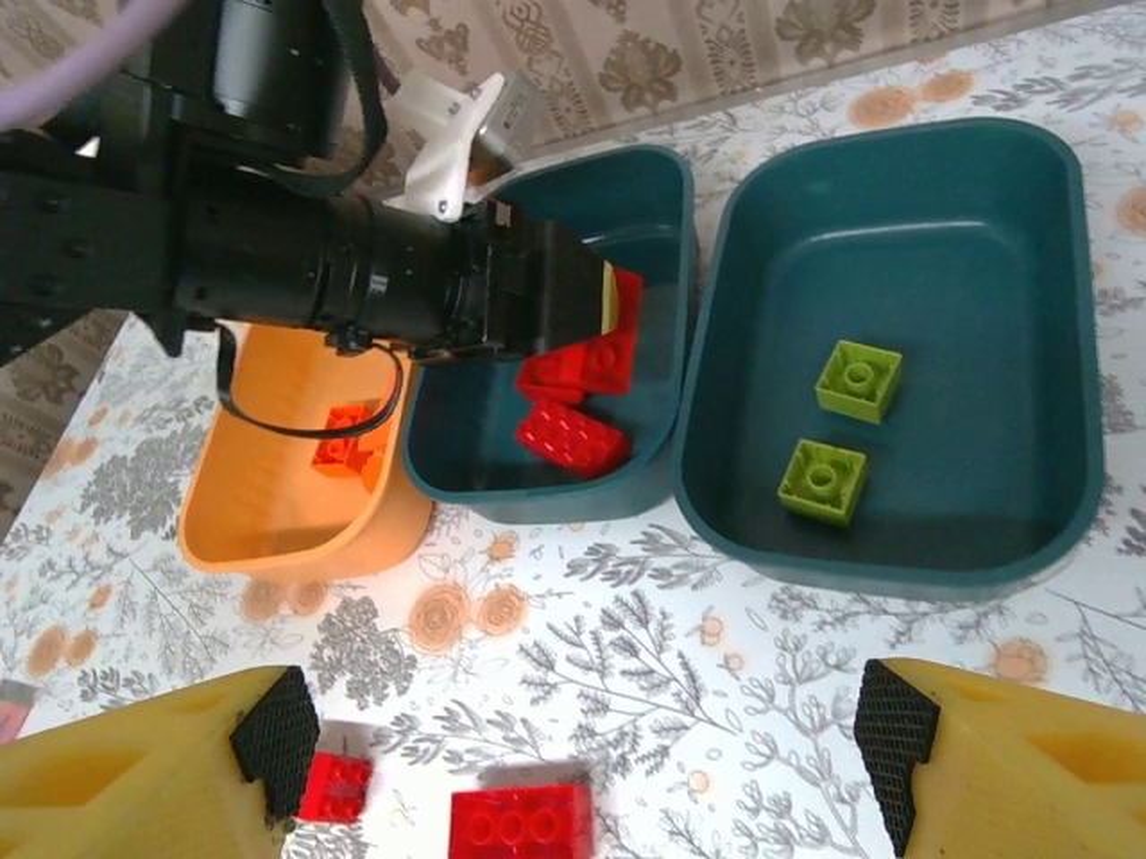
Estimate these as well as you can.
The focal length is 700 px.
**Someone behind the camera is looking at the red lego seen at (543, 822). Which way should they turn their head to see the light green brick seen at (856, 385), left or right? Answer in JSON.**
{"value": "right"}

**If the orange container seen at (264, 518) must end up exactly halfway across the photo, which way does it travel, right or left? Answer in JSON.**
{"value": "right"}

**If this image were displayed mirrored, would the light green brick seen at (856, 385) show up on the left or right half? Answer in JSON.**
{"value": "left"}

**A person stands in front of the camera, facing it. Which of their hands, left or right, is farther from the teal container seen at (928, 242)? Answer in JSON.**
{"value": "right"}

